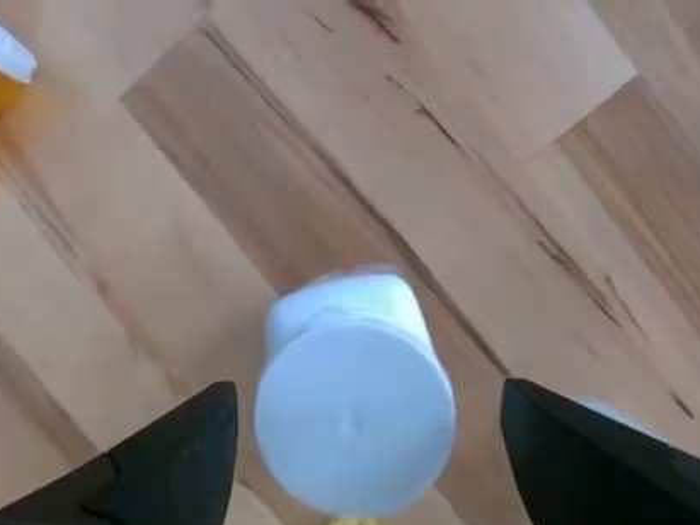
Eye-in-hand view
From this photo, how wide is the white cap near (355, 403)?

1.5 in

